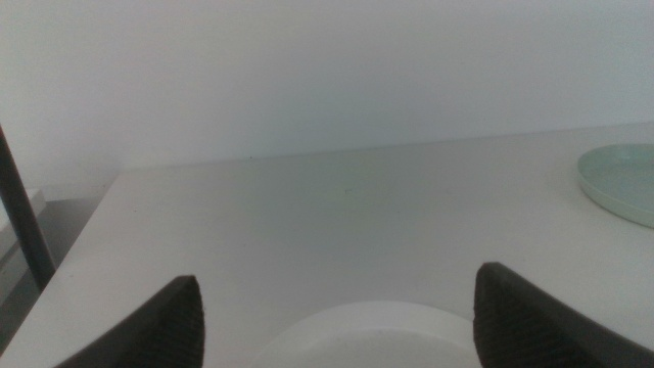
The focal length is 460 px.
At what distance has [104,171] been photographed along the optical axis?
0.640 meters

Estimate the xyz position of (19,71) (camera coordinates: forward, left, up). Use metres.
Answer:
(0.572, 0.378, 0.139)

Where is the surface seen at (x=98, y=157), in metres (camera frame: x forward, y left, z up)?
(0.631, 0.309, 0.035)

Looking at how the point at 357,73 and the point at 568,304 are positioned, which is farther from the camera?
the point at 357,73

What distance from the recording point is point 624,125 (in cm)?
70.7

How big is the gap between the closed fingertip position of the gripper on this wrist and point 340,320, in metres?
0.240

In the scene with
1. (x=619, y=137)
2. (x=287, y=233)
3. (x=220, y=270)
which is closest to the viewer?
(x=220, y=270)

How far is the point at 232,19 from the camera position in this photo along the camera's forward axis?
0.573 metres

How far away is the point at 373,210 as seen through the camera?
51.6cm

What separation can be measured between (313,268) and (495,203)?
224 millimetres

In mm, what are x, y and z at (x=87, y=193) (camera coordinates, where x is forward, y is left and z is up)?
(651, 334, -14)

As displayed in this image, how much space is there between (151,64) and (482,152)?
1.490 feet

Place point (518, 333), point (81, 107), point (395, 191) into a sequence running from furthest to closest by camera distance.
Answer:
point (81, 107)
point (395, 191)
point (518, 333)

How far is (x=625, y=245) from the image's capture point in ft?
1.406

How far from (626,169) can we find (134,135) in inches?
24.85

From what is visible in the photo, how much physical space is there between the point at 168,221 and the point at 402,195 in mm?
268

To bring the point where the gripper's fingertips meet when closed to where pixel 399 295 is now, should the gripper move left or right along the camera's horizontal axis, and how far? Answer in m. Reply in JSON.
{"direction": "right", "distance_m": 0.056}

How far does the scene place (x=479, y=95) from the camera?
0.661 meters

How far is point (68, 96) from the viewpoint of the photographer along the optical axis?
592 mm

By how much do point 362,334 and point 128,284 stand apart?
0.718ft

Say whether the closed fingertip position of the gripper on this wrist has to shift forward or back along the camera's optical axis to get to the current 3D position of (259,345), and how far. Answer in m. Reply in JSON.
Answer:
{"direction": "forward", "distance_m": 0.224}

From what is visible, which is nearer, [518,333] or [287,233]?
[518,333]

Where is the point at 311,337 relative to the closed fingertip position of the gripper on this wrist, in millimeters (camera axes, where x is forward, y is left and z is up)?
(220, 15, -82)

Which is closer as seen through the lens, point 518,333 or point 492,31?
point 518,333

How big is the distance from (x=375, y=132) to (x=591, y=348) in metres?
0.598

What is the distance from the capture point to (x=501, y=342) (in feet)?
0.339

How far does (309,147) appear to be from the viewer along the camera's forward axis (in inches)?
26.09
